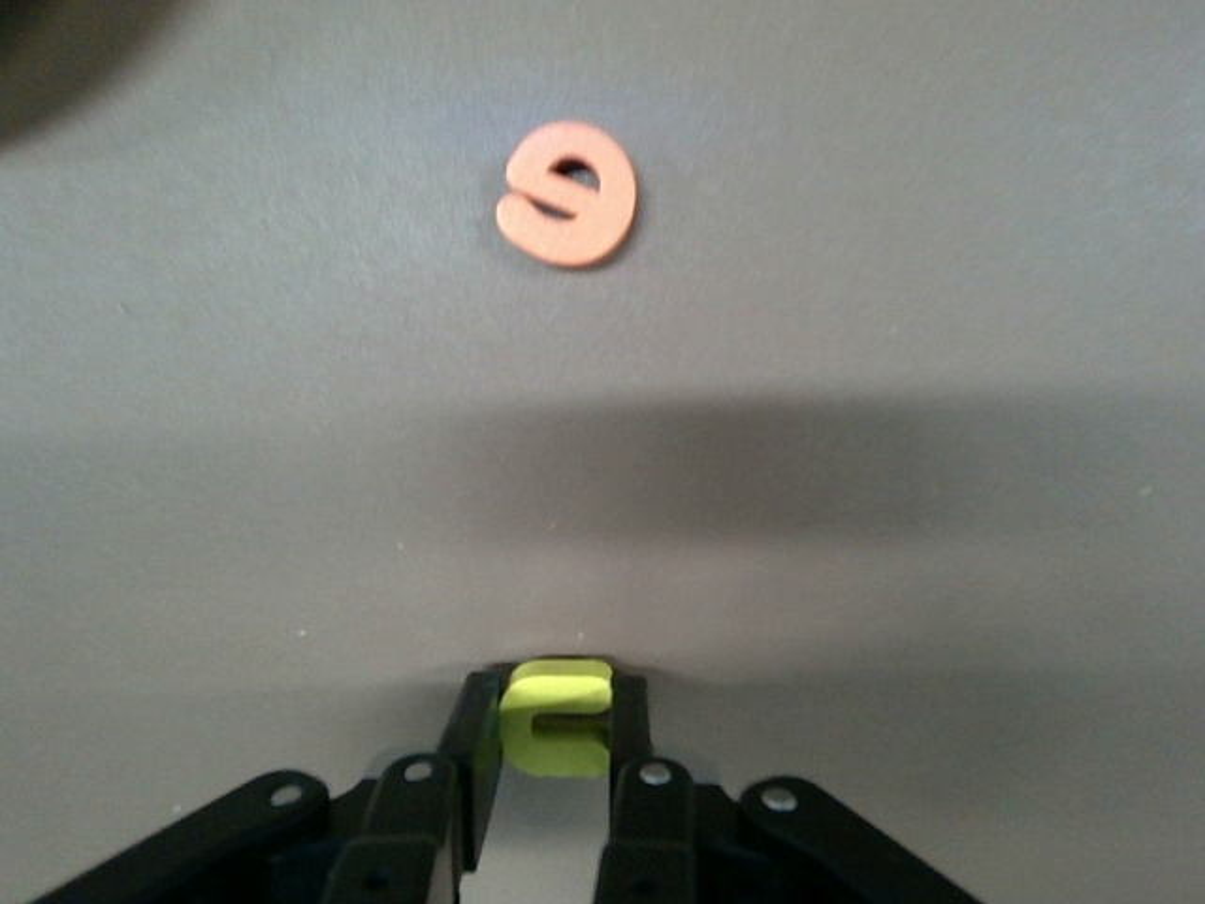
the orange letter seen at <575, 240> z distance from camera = 0.139 m.
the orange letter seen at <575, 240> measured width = 0.026 m.
